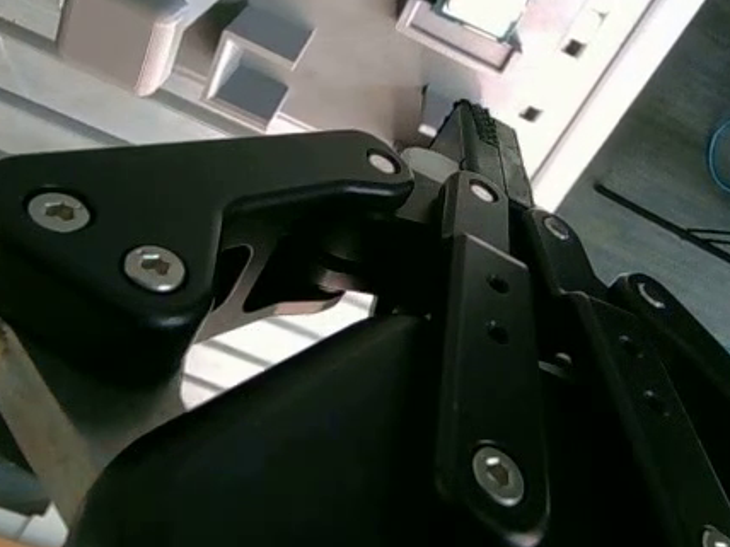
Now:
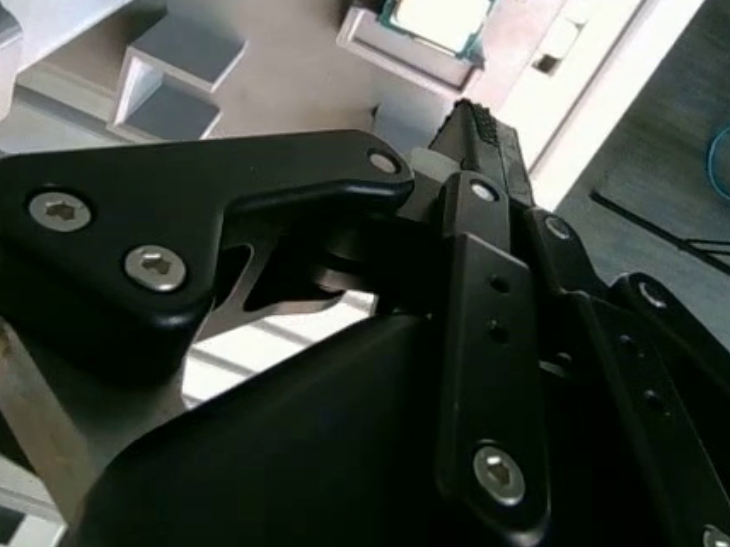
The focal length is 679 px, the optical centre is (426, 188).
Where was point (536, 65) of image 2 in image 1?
[564, 49]
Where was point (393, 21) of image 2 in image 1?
[445, 10]
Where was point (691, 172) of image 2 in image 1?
[692, 165]
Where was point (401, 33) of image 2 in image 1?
[452, 20]
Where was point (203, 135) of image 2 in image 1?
[278, 109]
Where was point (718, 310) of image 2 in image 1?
[719, 300]
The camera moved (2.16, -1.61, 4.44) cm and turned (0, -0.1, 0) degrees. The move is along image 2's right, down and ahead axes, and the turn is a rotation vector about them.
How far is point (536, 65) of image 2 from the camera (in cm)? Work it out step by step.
In image 1: (564, 49)
Lens distortion: small
With the camera's turn undone = (564, 49) rotated by (0, 0.1, 0) degrees = (565, 49)
Parallax in x = 565 - 536 = 29 px
Pixels from centre = 565 - 426 = 139 px
Depth = (focal length × move right - pixels from centre × move ahead) / parallax = (679 × 2.16 - 139 × 4.44) / 29 = (1466.64 - 617.16) / 29 = 849.48 / 29 = 29.3 cm
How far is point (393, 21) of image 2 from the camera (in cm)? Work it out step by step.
In image 1: (445, 10)
Lens distortion: small
With the camera's turn undone = (445, 10) rotated by (0, 0.1, 0) degrees = (446, 10)
Parallax in x = 446 - 393 = 53 px
Pixels from centre = 446 - 426 = 20 px
Depth = (focal length × move right - pixels from centre × move ahead) / parallax = (679 × 2.16 - 20 × 4.44) / 53 = (1466.64 - 88.8) / 53 = 1377.84 / 53 = 26.0 cm
